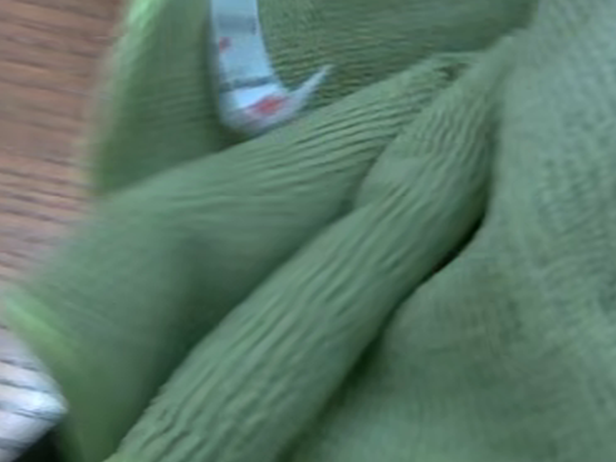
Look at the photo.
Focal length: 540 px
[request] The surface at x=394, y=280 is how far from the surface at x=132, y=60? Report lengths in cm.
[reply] distance from the surface at x=132, y=60 to the surface at x=394, y=280 is roughly 9.4 cm
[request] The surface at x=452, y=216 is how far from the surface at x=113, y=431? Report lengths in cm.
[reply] distance from the surface at x=113, y=431 to the surface at x=452, y=216 is roughly 6.6 cm
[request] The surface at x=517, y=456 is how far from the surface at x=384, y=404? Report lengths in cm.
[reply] distance from the surface at x=384, y=404 to the surface at x=517, y=456 is roughly 1.8 cm
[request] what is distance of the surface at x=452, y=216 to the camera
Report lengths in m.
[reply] From where the picture was taken, the surface at x=452, y=216 is about 0.098 m away.
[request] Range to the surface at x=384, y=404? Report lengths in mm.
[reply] The surface at x=384, y=404 appears at a camera distance of 82 mm.
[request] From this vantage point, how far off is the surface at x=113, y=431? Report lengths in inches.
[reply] In camera coordinates, the surface at x=113, y=431 has a depth of 2.9 in.
